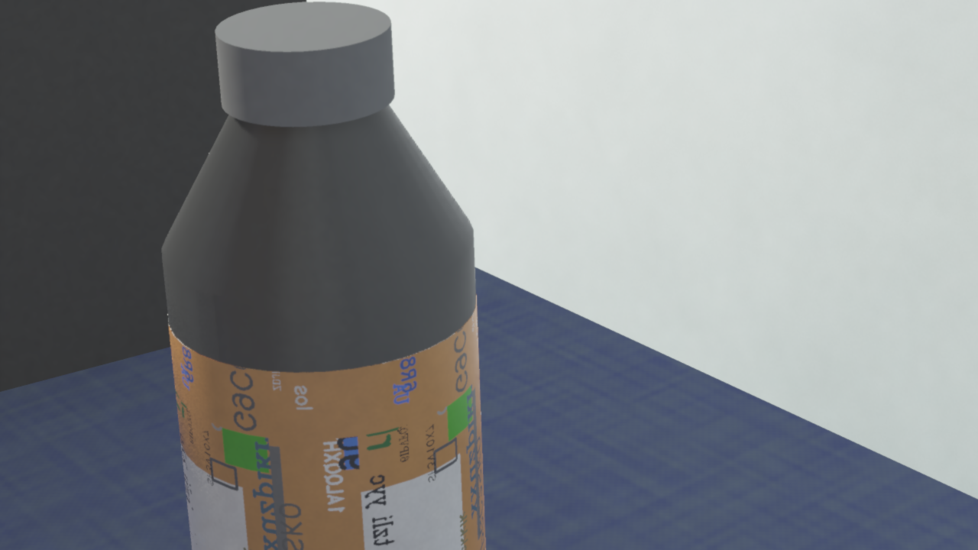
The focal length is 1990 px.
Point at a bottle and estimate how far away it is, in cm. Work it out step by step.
Location: (322, 305)
Opposite edges: (165, 284), (475, 272)
Apparent span = sqrt((475 - 165)^2 + (284 - 272)^2) = 310 px
Physical span: about 5.4 cm
Depth = focal length * physical span / apparent span = 1990 * 5.4 / 310 = 34.7 cm
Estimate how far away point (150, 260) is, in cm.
51.3
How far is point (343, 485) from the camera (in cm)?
34.3
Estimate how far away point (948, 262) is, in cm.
69.6
